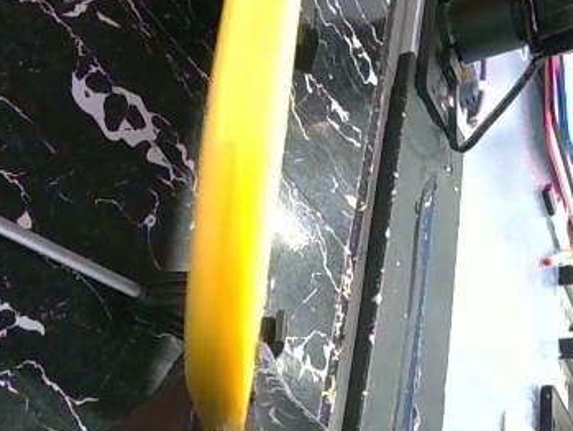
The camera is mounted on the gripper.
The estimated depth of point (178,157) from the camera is 270 mm.
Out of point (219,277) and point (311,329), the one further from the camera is point (311,329).
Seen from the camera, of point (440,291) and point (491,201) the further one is point (491,201).
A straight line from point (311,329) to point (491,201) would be 389 mm long.
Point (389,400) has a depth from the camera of 400 mm.
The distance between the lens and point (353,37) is 446 mm.
